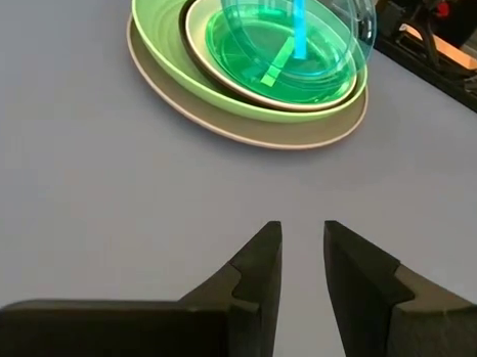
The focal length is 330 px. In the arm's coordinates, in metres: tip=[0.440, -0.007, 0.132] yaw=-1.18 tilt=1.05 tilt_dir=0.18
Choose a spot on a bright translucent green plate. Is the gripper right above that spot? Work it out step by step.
Bright translucent green plate: at (267, 59)
Spot straight below the gripper: (211, 331)
Error right in the image ≈ 0.023 m
Error up in the image ≈ 0.262 m
Image right, in the arm's axes = (cos(yaw), sin(yaw)) = (cos(-1.18), sin(-1.18)) = (0.381, -0.925)
Image up, in the arm's axes = (-sin(yaw), cos(yaw)) = (0.925, 0.381)
Move = error right · image right + error up · image up = 0.023 · (0.381, -0.925) + 0.262 · (0.925, 0.381) = (0.251, 0.079) m
Goal = tip + move = (0.440, -0.007) + (0.251, 0.079) = (0.691, 0.072) m
Length of the move = √(0.251² + 0.079²) = 0.263 m
Lined up (within 0.02 m)? 0.263 ≥ 0.02, so no
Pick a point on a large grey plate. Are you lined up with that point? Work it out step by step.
Large grey plate: at (277, 134)
Spot straight below the gripper: (211, 331)
Error right in the image ≈ 0.036 m
Error up in the image ≈ 0.165 m
Image right, in the arm's axes = (cos(yaw), sin(yaw)) = (cos(-1.18), sin(-1.18)) = (0.381, -0.925)
Image up, in the arm's axes = (-sin(yaw), cos(yaw)) = (0.925, 0.381)
Move = error right · image right + error up · image up = 0.036 · (0.381, -0.925) + 0.165 · (0.925, 0.381) = (0.166, 0.030) m
Goal = tip + move = (0.440, -0.007) + (0.166, 0.030) = (0.606, 0.023) m
Length of the move = √(0.166² + 0.030²) = 0.169 m
Lined up (within 0.02 m)? 0.169 ≥ 0.02, so no
